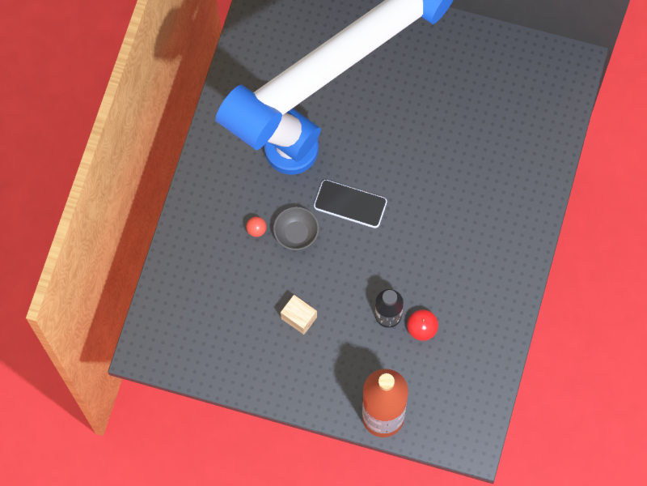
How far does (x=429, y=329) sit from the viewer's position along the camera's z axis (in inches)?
152.50

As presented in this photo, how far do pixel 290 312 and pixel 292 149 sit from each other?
341mm

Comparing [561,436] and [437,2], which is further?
[561,436]

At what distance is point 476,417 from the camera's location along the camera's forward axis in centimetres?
387.1

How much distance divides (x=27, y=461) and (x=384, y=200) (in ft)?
3.98

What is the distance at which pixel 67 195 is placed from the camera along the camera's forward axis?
189.12 inches

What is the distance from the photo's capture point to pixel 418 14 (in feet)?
12.26

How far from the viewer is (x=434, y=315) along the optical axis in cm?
390.1

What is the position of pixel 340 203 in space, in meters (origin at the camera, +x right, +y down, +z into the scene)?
(0.037, -0.084, 4.010)

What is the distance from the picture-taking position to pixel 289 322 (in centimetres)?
392.4

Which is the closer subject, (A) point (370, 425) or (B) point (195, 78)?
(A) point (370, 425)

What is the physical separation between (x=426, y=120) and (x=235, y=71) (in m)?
0.43

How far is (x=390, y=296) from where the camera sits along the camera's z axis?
12.514 ft

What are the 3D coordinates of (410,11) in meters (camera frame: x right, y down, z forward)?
(0.174, -0.461, 3.721)

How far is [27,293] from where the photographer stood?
15.499ft

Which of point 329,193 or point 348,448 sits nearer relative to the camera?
point 329,193

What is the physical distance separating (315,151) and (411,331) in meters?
0.45
